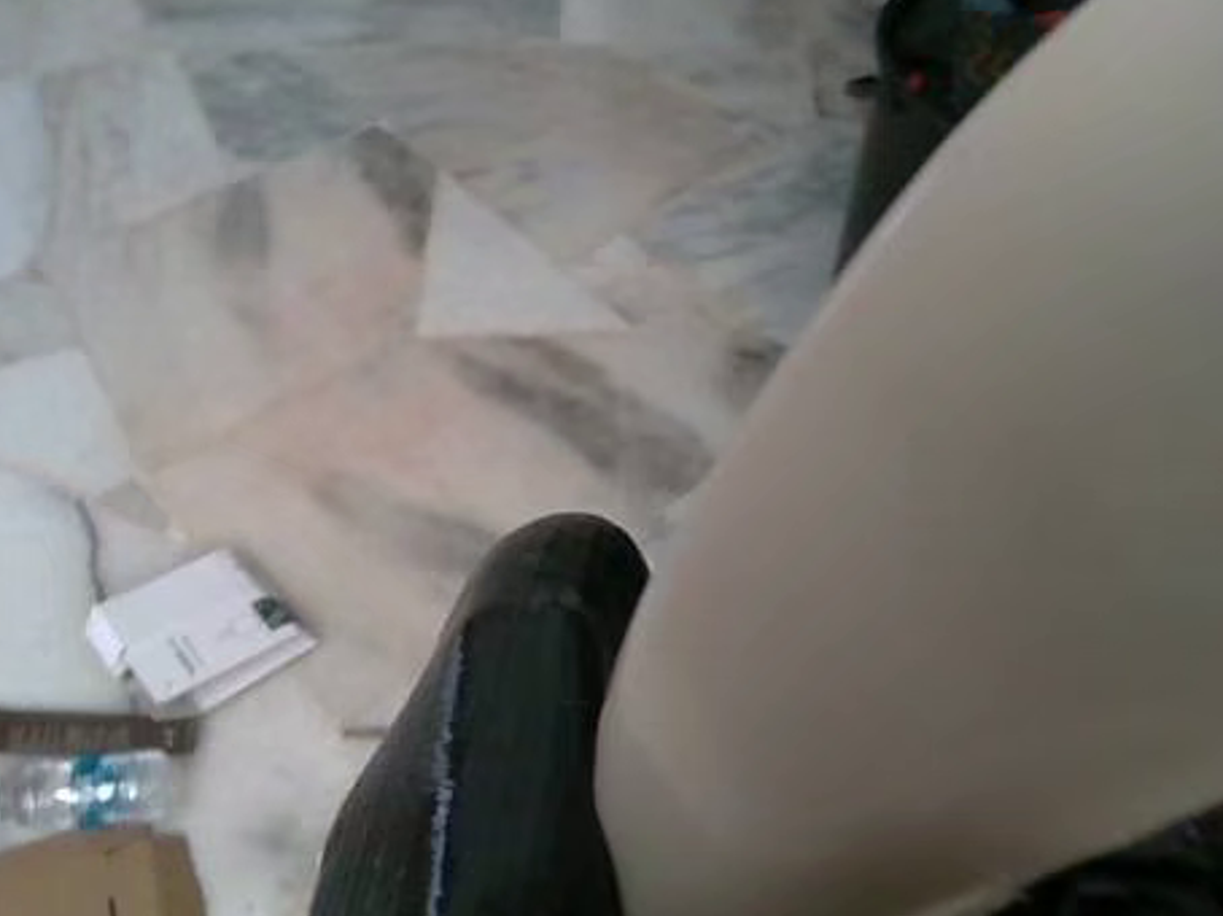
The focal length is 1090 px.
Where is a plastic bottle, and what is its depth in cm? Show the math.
Pixel: (84, 793)
Endpoints: (70, 759), (75, 826)
Span in the image = √((75 - 70)² + (826 - 759)²) = 67 px
Physical span ≈ 4.9 cm
Depth = focal length × physical span / span in the image = 1090 × 4.9 / 67 = 79.7 cm
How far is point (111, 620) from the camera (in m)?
0.86
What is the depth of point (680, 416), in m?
1.04
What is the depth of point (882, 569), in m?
0.07
